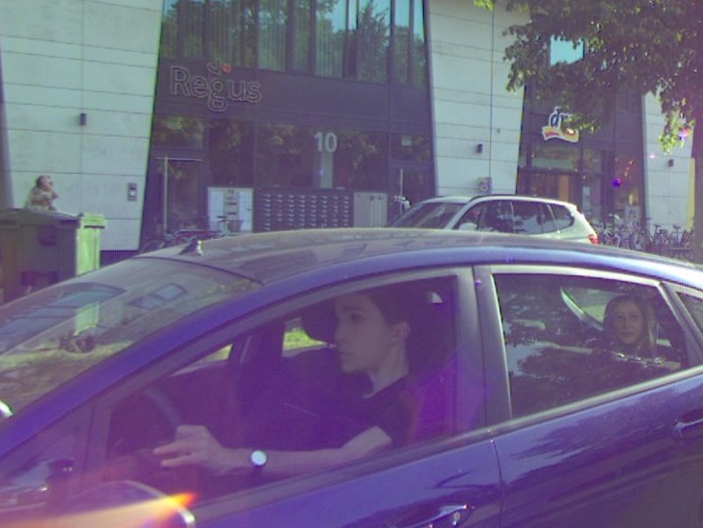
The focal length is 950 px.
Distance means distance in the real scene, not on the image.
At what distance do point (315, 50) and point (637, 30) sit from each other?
14458 millimetres

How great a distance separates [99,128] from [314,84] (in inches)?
205

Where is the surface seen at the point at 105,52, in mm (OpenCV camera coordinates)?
(-5035, -4305, 21273)

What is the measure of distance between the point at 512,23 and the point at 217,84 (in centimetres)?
1220

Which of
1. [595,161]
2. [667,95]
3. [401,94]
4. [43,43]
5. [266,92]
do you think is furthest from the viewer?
[595,161]

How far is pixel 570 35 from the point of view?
1298cm

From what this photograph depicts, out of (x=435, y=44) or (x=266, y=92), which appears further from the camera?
(x=435, y=44)

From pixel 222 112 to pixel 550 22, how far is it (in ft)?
40.3

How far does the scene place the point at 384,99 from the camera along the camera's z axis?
2484 centimetres

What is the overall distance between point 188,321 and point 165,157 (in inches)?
782

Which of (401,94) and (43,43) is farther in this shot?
(401,94)

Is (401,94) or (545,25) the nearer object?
(545,25)

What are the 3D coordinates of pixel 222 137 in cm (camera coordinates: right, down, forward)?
(-285, -280, 2274)

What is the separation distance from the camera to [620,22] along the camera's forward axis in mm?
10242

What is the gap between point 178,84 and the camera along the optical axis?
72.9 feet

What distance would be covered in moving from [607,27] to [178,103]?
13.5 m

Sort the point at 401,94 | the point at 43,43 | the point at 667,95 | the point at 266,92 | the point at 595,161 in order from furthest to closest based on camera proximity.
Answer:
the point at 595,161
the point at 401,94
the point at 266,92
the point at 43,43
the point at 667,95

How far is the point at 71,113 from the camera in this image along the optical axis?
21.0 metres

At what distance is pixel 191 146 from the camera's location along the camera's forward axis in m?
22.4

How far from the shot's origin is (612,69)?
36.8ft

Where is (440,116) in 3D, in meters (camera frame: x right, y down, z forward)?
(2.42, -3.82, 25.51)

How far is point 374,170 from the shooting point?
31.0 m

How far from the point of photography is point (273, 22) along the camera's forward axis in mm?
23159
